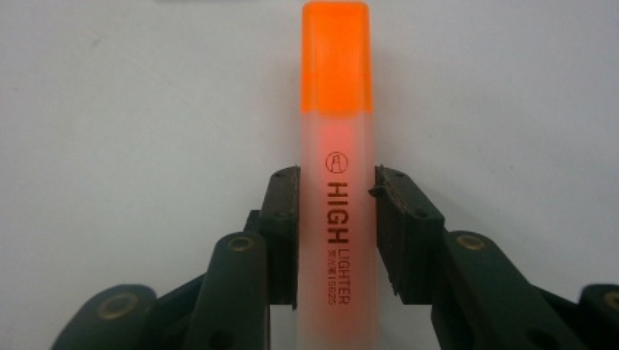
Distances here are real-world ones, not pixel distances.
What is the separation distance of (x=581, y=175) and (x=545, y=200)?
0.060 feet

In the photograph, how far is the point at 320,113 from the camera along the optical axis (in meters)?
0.091

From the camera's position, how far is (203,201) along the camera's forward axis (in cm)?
12.9

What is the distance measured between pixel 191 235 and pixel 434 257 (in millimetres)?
93

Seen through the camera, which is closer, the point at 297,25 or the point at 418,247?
the point at 418,247

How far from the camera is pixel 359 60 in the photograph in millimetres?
92

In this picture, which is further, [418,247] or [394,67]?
[394,67]

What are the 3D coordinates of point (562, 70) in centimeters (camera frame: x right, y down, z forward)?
(10.9, -4.4, 13.5)

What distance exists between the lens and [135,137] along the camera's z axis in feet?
0.445

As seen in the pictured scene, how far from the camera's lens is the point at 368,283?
88 millimetres

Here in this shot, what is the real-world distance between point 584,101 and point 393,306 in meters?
0.118

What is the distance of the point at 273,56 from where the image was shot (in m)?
0.140

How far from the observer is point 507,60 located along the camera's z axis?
13.7 centimetres

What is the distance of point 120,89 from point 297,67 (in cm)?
7.9

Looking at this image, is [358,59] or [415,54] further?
[415,54]

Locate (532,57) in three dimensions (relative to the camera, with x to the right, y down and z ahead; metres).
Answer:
(0.097, -0.051, 0.136)

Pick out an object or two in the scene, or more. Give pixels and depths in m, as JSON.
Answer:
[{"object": "highlighter", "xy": [336, 110], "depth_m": 0.091}]

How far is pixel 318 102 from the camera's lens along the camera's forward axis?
9.1cm
